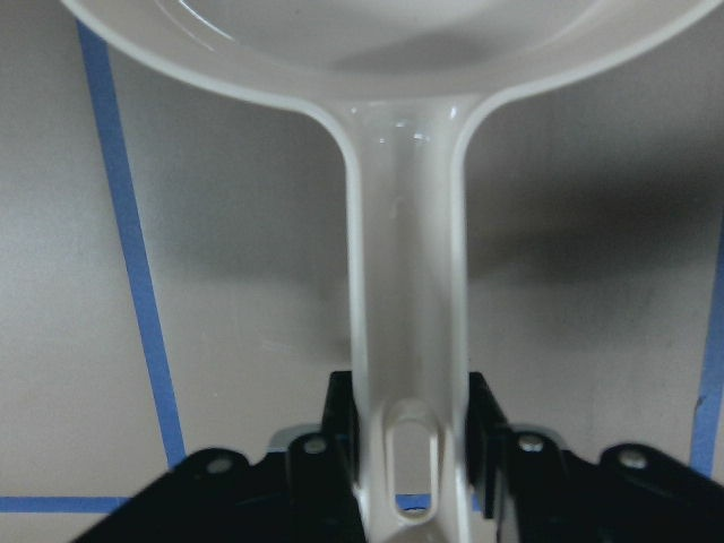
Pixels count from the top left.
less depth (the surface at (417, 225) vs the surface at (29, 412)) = surface at (417, 225)
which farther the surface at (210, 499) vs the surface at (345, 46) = surface at (345, 46)
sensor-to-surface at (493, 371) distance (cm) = 22.6
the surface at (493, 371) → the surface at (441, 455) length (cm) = 7.6
